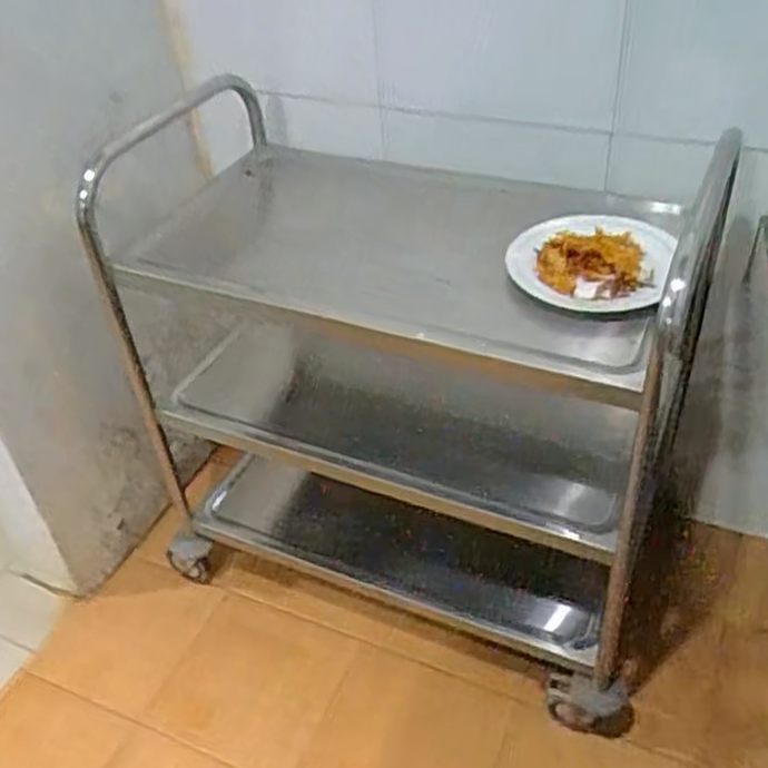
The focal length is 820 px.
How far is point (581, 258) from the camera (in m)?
1.038
